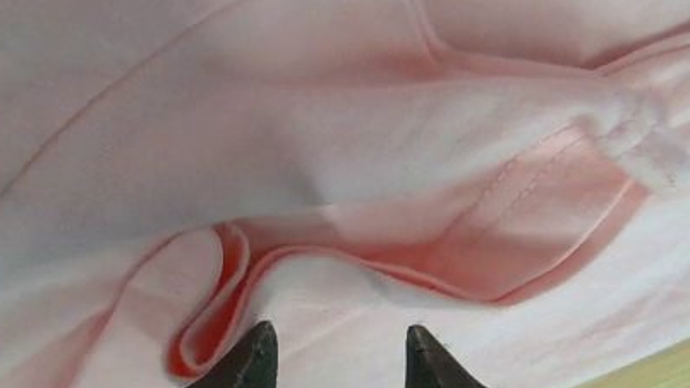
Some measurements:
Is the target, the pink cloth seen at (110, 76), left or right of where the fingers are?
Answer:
Left.
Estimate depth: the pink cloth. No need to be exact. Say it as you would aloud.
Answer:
One hundred thirteen millimetres.
